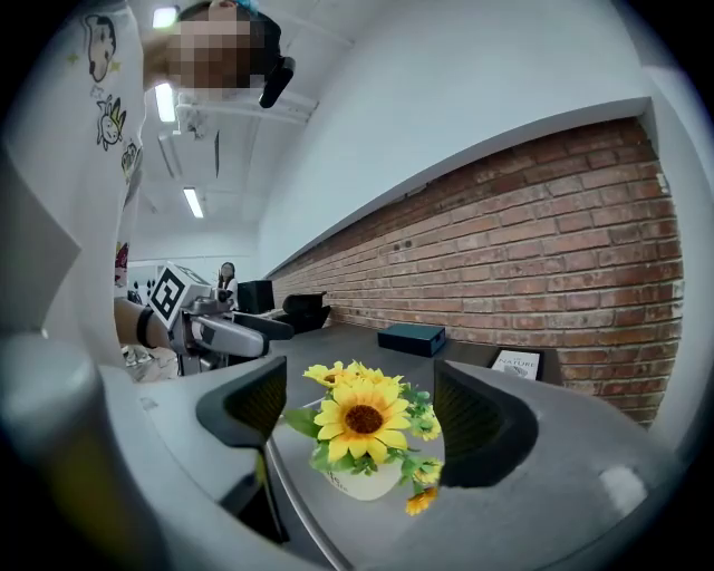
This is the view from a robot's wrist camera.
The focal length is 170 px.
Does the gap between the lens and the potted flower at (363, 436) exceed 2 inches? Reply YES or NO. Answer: YES
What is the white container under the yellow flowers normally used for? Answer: Holding plants or flowers
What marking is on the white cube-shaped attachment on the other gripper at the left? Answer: A black-and-white square tag pattern
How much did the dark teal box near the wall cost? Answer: Can't tell from the photo
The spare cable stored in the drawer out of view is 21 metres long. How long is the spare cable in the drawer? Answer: The spare cable is 21 metres long.
